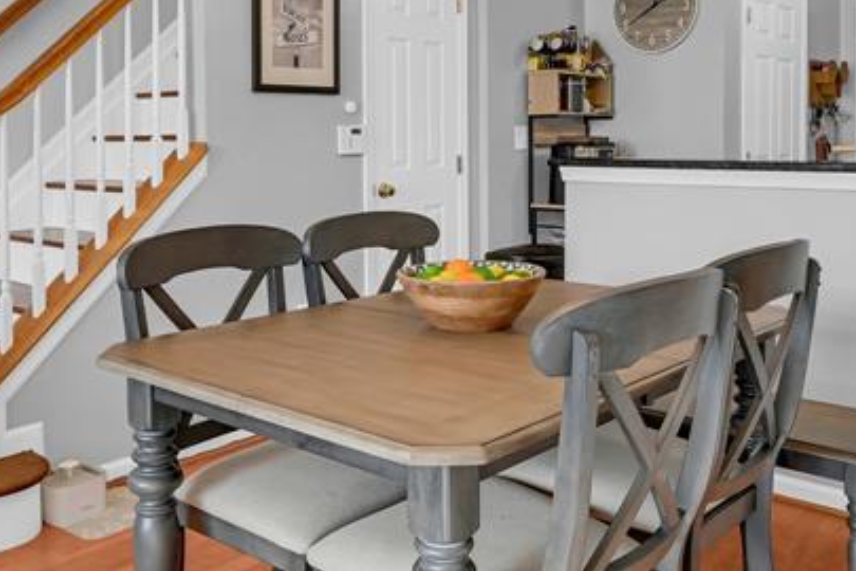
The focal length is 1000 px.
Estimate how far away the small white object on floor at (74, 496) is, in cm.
302.5
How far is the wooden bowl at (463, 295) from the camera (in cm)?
198.4
